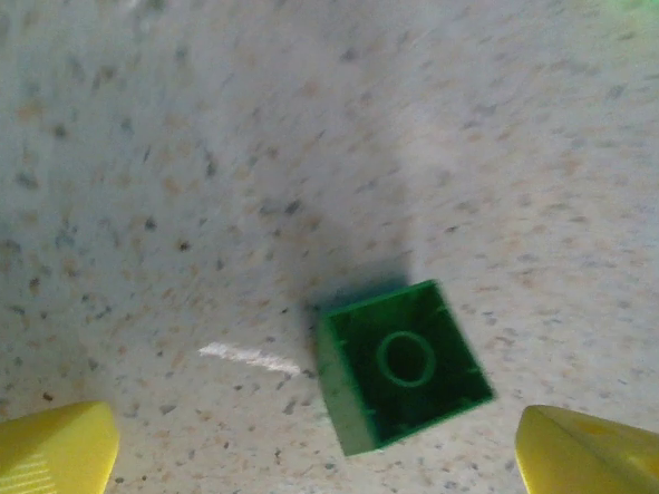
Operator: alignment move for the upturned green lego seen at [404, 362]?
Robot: Right: 22 millimetres, then up: 4 millimetres.
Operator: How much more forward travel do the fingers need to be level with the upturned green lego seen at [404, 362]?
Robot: ~17 millimetres.
